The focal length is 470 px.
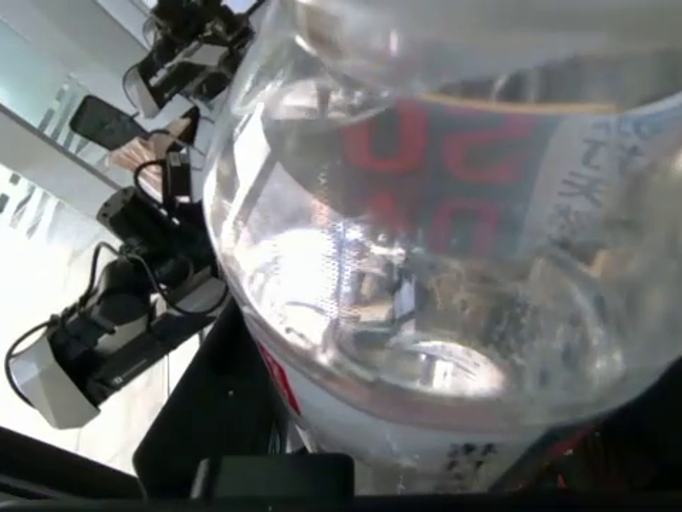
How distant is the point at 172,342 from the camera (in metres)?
0.483

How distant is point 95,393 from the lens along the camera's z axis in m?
0.472

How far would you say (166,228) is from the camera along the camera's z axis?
1.447 ft

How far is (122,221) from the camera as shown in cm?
42.4

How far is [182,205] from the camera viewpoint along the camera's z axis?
447 millimetres

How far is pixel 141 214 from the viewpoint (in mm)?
428

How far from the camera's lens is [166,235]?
44.2cm

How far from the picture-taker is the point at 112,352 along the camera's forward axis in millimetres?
466

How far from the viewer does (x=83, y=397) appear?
0.458 metres
